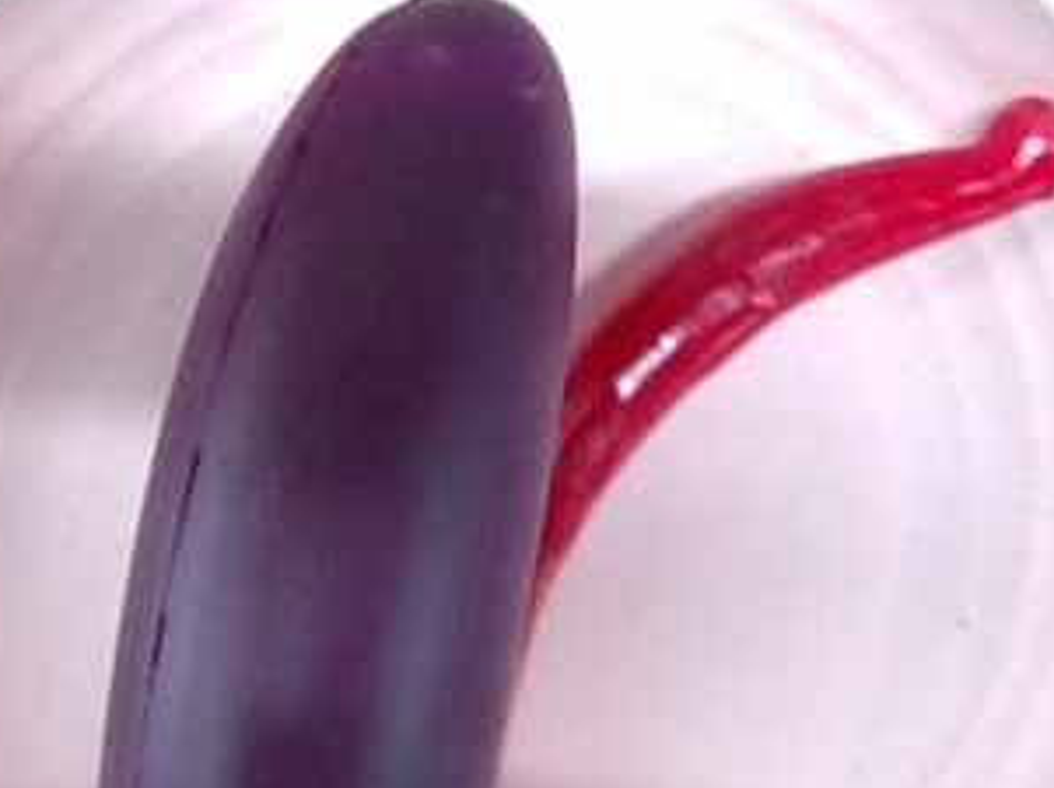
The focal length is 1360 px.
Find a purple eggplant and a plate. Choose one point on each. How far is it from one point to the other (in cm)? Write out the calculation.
Purple eggplant: pixel (351, 464), depth ≈ 11.1 cm
Plate: pixel (887, 649), depth ≈ 20.3 cm
Gap across the image ≈ 8.2 cm
Depth gap = 20.3 - 11.1 = 9.2 cm
Distance = sqrt(gap across the image^2 + depth gap^2) = sqrt(8.2^2 + 9.2^2) = 12.3 cm
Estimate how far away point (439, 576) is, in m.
0.114
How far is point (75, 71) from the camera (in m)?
0.167
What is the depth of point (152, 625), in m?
0.120
